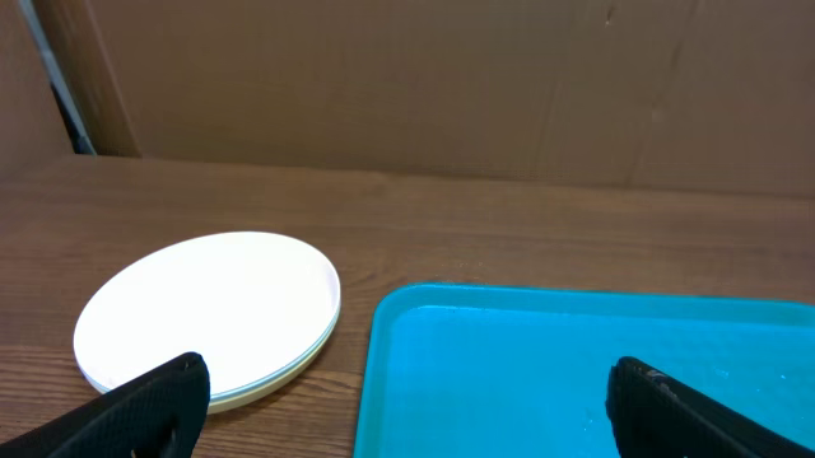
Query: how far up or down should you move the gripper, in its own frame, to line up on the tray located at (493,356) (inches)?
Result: The gripper should go 6.0 inches down.
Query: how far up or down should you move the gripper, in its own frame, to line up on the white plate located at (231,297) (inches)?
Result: Move 5.3 inches down.
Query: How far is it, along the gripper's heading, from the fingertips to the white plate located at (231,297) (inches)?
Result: Around 8.7 inches to go.
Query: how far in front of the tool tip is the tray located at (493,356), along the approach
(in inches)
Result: Approx. 6.7 inches.
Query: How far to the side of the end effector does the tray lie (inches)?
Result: Roughly 2.5 inches right.
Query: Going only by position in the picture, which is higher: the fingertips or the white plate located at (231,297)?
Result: In the picture, the white plate located at (231,297) appears higher than the fingertips.
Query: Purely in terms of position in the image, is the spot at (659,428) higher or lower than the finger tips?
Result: The spot at (659,428) is lower in the image.
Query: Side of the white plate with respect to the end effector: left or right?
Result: That's left.
